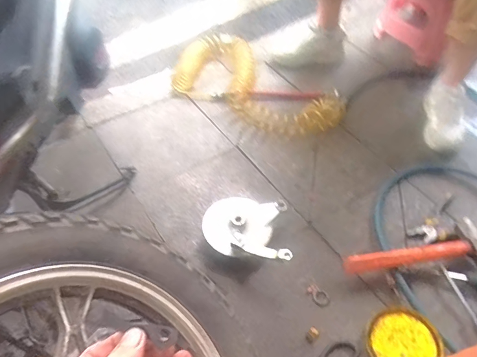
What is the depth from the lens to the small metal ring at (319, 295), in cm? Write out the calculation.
Edge pixels: (308, 286), (328, 305)
True size across the view: about 5.4 cm
Apparent size = sqrt((328 - 308)^2 + (305 - 286)^2) = 28 px
Focal length: about 380 px
Depth = focal length * true size / apparent size = 380 * 5.4 / 28 = 73.3 cm
